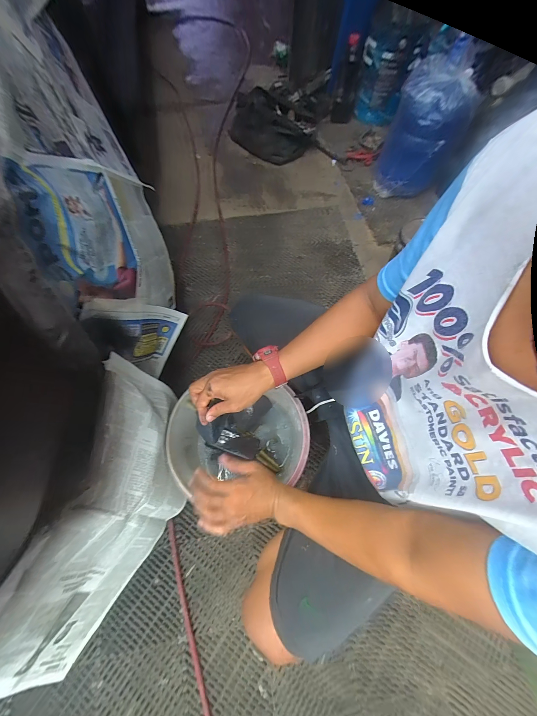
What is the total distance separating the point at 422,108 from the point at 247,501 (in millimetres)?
1391

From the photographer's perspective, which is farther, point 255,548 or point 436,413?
point 255,548

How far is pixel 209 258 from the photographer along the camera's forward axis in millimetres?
1121

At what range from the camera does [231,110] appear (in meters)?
1.49

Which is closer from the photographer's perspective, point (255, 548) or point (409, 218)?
point (255, 548)

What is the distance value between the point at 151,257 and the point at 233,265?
21.52 inches

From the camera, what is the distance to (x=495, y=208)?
22.8cm

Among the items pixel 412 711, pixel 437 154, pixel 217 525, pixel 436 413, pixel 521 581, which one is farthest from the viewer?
pixel 437 154

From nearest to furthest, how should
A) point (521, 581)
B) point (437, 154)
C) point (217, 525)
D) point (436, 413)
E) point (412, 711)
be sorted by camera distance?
point (521, 581), point (436, 413), point (217, 525), point (412, 711), point (437, 154)

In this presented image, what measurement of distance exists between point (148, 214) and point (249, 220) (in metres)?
0.64

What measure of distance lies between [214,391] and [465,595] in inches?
15.05

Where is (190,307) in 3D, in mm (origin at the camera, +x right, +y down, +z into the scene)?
(-298, -192, 1014)

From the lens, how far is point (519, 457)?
8.61 inches

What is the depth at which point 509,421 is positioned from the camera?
223 millimetres

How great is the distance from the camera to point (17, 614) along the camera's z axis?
12.83 inches

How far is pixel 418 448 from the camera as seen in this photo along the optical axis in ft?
1.12

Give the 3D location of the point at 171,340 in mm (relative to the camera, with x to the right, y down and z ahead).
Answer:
(-260, -47, 713)

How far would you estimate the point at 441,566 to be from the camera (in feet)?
0.92

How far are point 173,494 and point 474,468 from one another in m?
0.52

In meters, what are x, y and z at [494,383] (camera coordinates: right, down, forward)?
(0.182, 0.021, 0.215)

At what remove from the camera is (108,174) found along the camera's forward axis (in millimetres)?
461

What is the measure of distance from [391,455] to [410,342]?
177 millimetres
